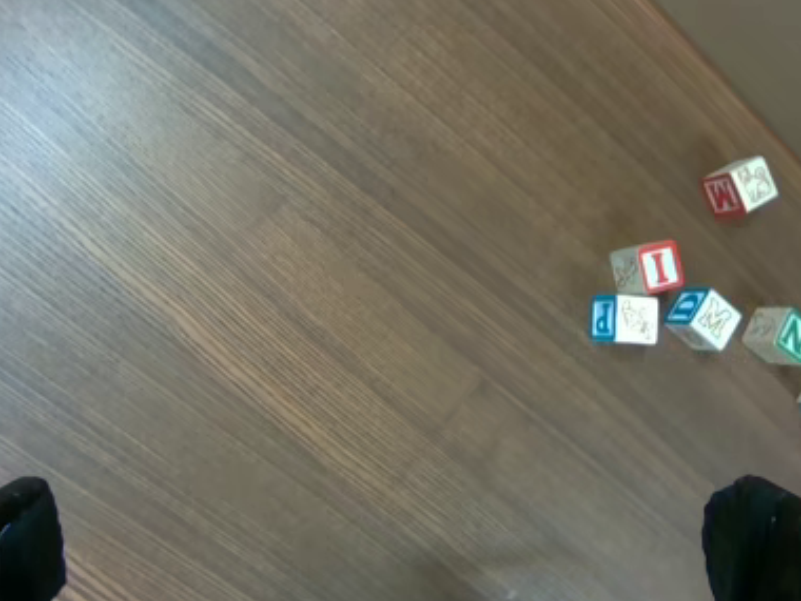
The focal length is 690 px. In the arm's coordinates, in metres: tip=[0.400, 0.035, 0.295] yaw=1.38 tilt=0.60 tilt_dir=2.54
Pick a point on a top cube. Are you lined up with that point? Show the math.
Top cube: at (738, 186)
Where the gripper would land if it went straight down: (249, 373)
Gap right in the image: about 0.317 m
Gap up in the image: about 0.126 m
Image right, in the arm's axes = (cos(yaw), sin(yaw)) = (cos(1.38), sin(1.38)) = (0.190, 0.982)
Image up, in the arm's axes = (-sin(yaw), cos(yaw)) = (-0.982, 0.190)
Move = gap right * image right + gap up * image up = 0.317 * (0.190, 0.982) + 0.126 * (-0.982, 0.190) = (-0.064, 0.335) m
New position = tip + move = (0.400, 0.035) + (-0.064, 0.335) = (0.336, 0.370) m
Distance to move = sqrt((-0.064)^2 + 0.335^2) = 0.341 m
Lined up (within 0.02 m)? 0.341 >= 0.02, so no
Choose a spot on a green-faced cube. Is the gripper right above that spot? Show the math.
Green-faced cube: at (780, 336)
Where the gripper would land if it went straight down: (249, 373)
Gap right in the image: about 0.349 m
Gap up in the image: about 0.027 m
Image right, in the arm's axes = (cos(yaw), sin(yaw)) = (cos(1.38), sin(1.38)) = (0.190, 0.982)
Image up, in the arm's axes = (-sin(yaw), cos(yaw)) = (-0.982, 0.190)
Move = gap right * image right + gap up * image up = 0.349 * (0.190, 0.982) + 0.027 * (-0.982, 0.190) = (0.040, 0.348) m
New position = tip + move = (0.400, 0.035) + (0.040, 0.348) = (0.440, 0.383) m
Distance to move = sqrt(0.040^2 + 0.348^2) = 0.350 m
Lined up (within 0.02 m)? 0.350 >= 0.02, so no
